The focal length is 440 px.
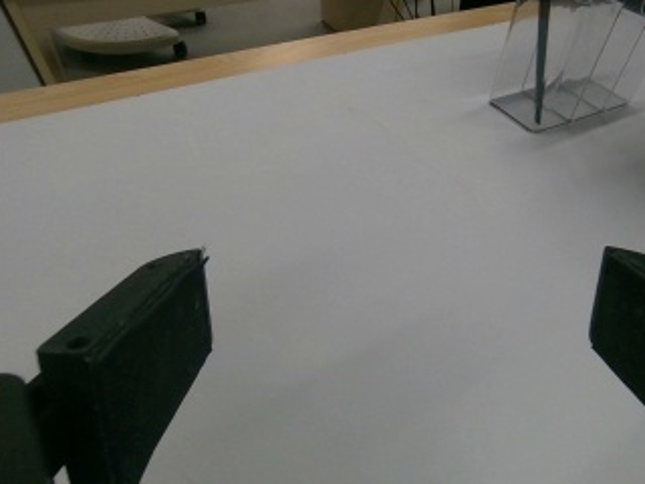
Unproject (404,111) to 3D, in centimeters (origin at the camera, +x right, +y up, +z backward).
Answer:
(7.0, 11.1, -36.9)

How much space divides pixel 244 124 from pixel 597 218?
0.268 metres

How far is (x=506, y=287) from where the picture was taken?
239 mm

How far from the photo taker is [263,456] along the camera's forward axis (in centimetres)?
18.1

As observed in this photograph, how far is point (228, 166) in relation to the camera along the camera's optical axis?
0.316 meters

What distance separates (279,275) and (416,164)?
13.9cm

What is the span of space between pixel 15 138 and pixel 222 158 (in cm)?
15.7

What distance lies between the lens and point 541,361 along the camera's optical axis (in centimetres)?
20.7

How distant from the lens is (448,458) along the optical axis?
0.583 ft

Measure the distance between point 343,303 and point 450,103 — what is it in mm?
235

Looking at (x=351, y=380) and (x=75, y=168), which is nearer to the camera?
(x=351, y=380)

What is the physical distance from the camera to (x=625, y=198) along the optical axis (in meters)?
0.291

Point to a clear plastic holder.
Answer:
[583, 63]

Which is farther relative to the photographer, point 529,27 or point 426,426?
point 529,27

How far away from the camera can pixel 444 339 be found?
0.217 m

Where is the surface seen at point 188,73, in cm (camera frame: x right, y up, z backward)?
(-13.5, 17.1, -45.4)

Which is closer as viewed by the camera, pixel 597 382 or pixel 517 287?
pixel 597 382

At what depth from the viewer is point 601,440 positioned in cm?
18.0
